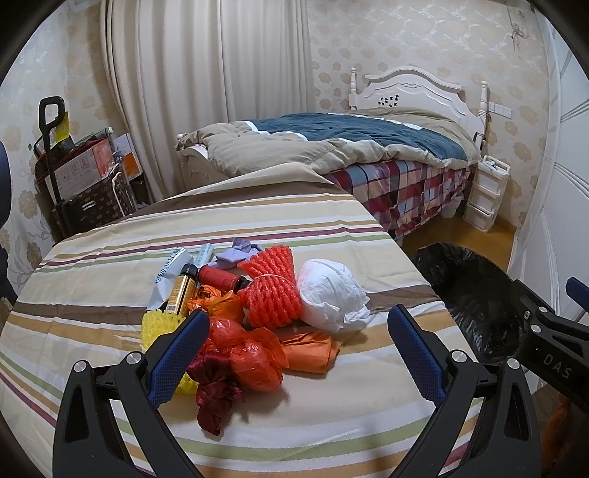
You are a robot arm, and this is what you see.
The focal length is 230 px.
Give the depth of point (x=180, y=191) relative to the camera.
182.5 centimetres.
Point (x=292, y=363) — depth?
15.9 centimetres.
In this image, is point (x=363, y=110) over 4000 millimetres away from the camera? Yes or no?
No.
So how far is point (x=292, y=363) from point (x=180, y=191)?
205.8 centimetres.
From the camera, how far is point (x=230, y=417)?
13.0 centimetres.
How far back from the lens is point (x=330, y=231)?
31.7 centimetres.
